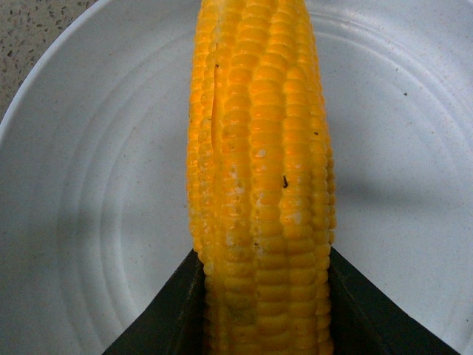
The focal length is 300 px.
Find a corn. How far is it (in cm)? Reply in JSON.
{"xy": [261, 186], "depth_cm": 7.1}
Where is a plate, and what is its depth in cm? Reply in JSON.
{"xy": [94, 233], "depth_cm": 11.3}
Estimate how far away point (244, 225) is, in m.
0.071
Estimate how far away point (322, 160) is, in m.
0.076
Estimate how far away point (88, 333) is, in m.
0.108
